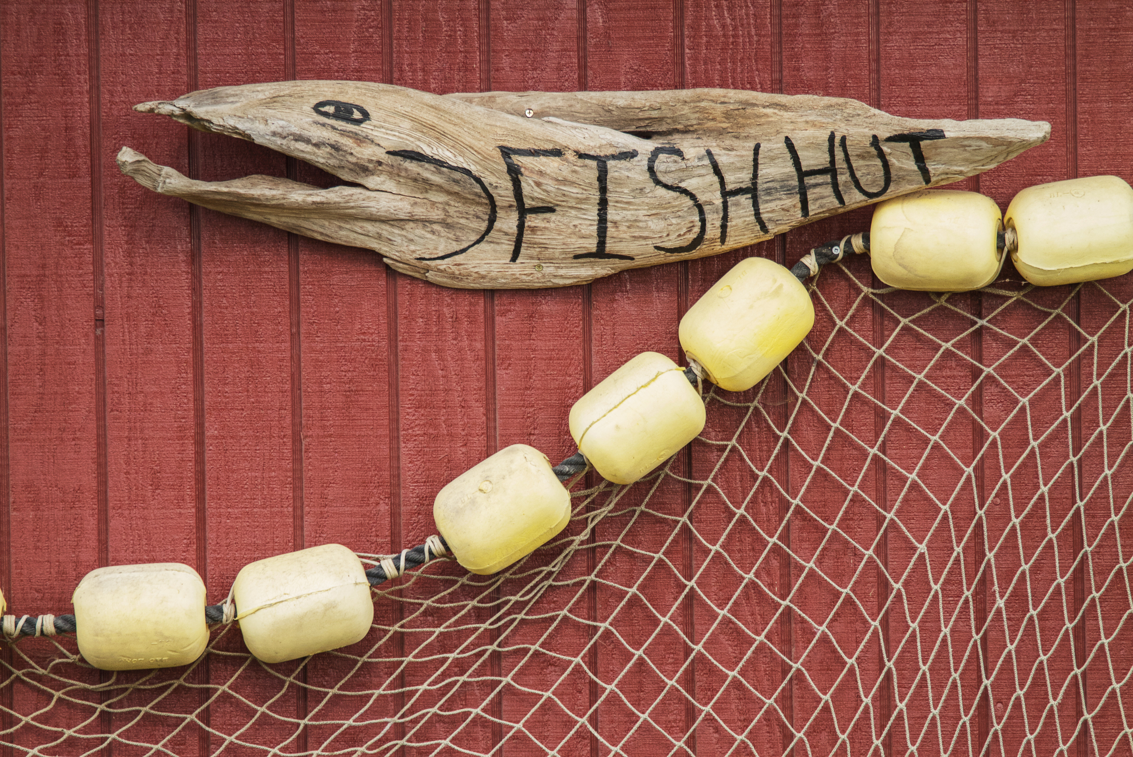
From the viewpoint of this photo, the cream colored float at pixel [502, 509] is 1.18 m away.
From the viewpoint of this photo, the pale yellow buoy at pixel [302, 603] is 1.17 m away.
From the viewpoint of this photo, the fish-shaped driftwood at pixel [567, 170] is 1.21 m away.
